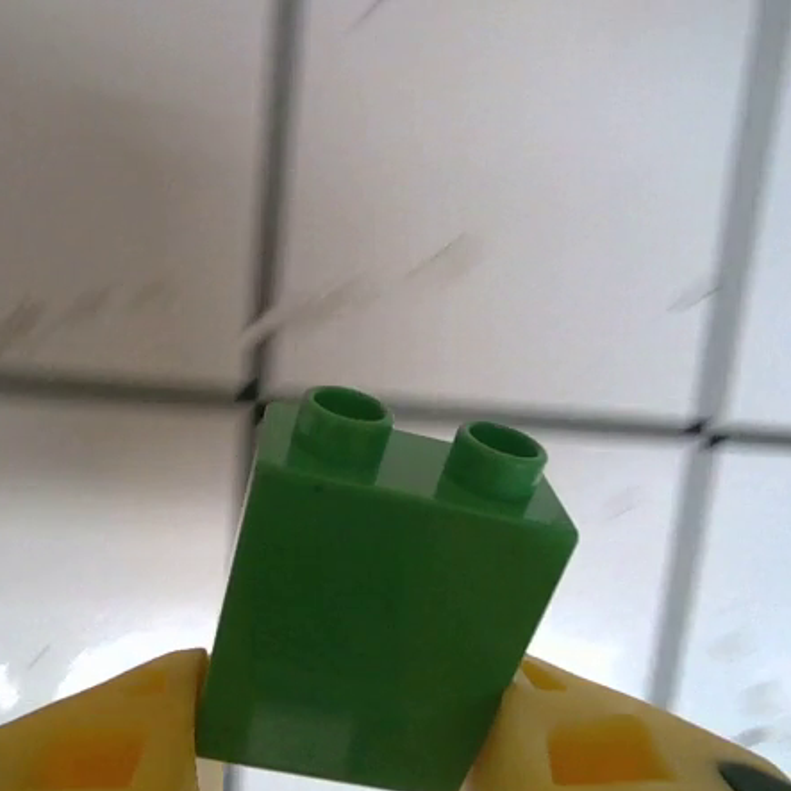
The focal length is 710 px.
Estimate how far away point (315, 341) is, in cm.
13.9
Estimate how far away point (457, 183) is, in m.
0.14
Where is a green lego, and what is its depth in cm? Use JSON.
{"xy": [400, 561], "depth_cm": 6.6}
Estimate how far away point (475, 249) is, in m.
0.14
